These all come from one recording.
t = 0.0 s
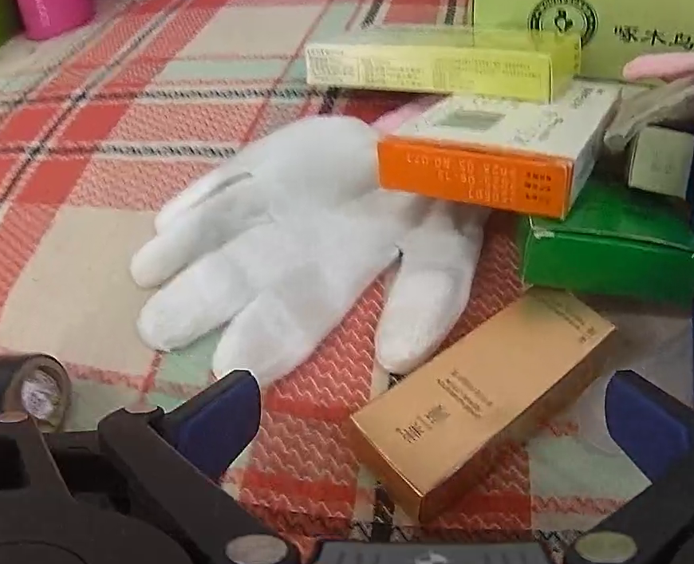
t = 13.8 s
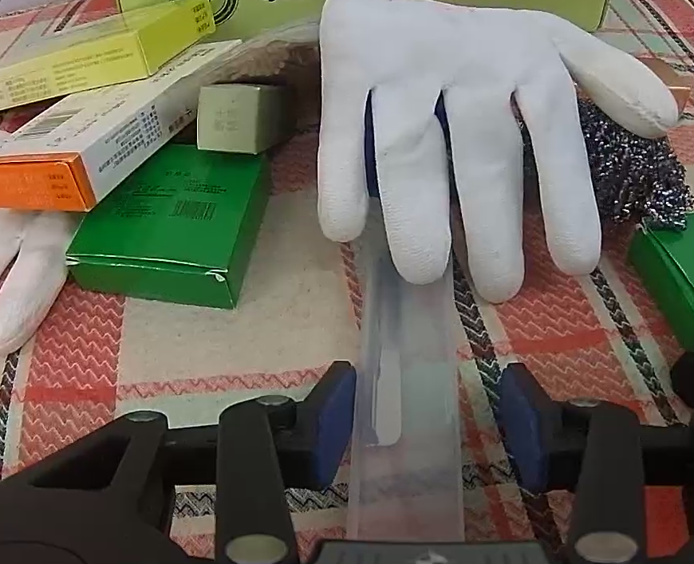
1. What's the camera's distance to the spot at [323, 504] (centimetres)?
Approx. 13.9 centimeters
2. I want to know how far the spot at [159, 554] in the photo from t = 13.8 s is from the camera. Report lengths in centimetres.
Approx. 6.2 centimeters
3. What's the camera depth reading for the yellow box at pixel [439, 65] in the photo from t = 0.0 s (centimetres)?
Approx. 23.6 centimeters
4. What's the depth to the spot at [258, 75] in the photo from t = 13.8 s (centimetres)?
Approx. 20.8 centimeters
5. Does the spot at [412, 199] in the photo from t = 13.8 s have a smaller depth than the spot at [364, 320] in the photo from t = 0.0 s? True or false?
True
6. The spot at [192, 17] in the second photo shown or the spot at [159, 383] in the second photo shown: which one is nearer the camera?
The spot at [159, 383] in the second photo shown
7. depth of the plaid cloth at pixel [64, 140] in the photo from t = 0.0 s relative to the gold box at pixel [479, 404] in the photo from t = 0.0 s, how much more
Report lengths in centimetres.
Approx. 13.7 centimeters
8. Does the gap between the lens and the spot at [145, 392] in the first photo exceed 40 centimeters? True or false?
False
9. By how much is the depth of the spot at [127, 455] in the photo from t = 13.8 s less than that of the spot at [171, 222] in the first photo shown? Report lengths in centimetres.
13.3 centimeters
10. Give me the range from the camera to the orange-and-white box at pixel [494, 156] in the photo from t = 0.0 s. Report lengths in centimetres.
Approx. 17.3 centimeters
